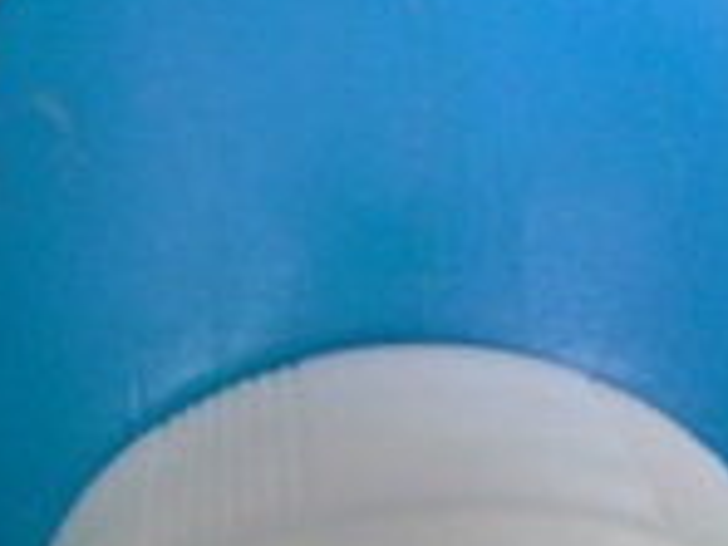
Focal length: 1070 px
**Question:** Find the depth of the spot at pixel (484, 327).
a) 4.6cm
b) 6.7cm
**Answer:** b

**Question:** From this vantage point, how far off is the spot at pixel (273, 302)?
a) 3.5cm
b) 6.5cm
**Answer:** b

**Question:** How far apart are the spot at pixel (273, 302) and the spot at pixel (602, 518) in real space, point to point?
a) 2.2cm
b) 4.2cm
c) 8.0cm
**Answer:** a

